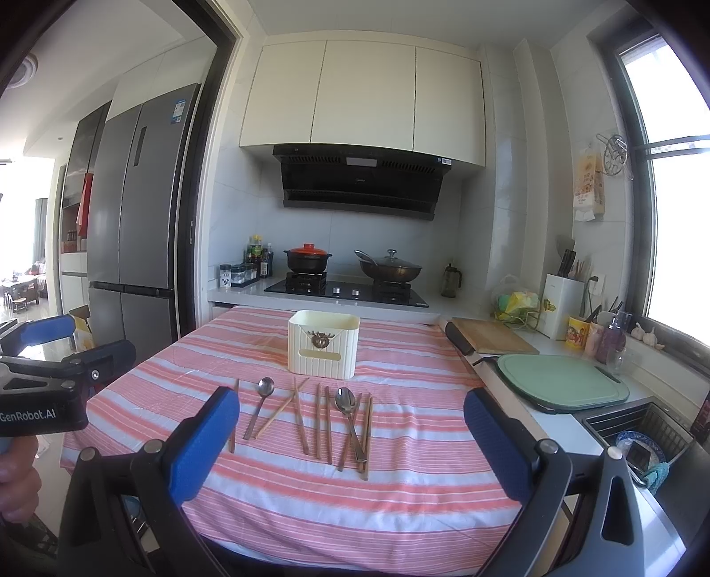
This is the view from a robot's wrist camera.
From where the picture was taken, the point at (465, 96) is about 101.9 cm away.
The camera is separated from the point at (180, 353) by 61.8 cm.
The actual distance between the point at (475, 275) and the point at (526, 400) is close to 93.3 cm.
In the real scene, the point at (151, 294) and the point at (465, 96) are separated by 189.0 cm, point to point.
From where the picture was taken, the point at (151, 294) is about 107.8 cm away.
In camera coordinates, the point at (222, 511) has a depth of 24.5 cm.
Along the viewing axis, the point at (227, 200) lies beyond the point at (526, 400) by 73.8 cm.
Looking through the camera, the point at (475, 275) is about 125.8 cm away.
